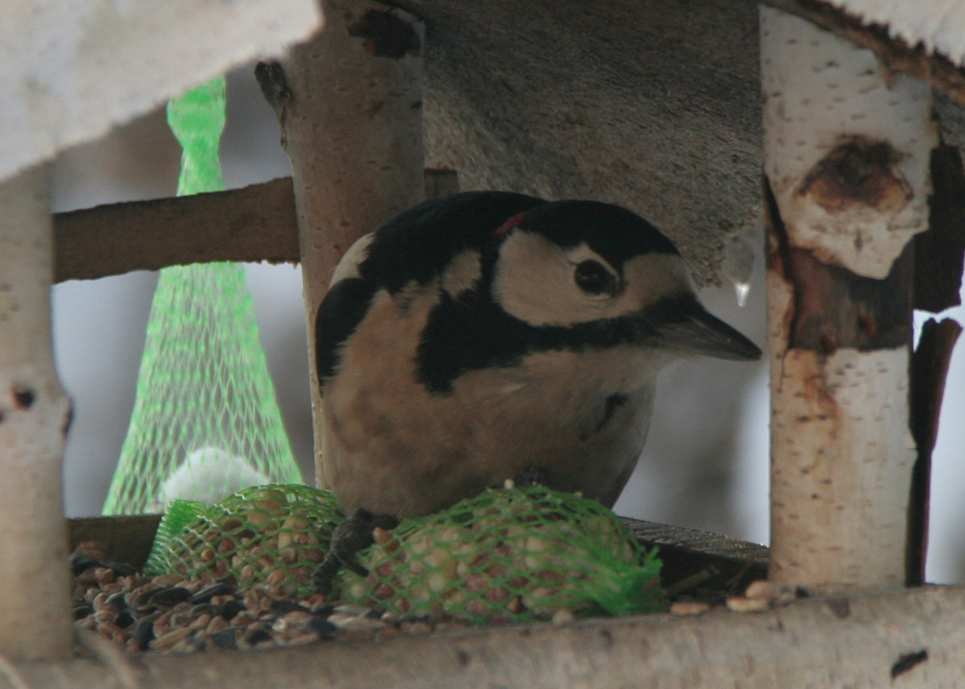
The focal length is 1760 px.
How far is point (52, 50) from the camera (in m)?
0.326
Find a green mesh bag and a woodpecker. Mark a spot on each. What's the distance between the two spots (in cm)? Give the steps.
Green mesh bag: pixel (200, 364), depth ≈ 74.3 cm
Woodpecker: pixel (501, 350), depth ≈ 52.0 cm
Offset across the image ≈ 12.5 cm
Depth offset = 74.3 - 52.0 = 22.3 cm
Straight-line distance = sqrt(offset across the image^2 + depth offset^2) = sqrt(12.5^2 + 22.3^2) = 25.6 cm
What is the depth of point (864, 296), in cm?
43.7
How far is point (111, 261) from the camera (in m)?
0.617
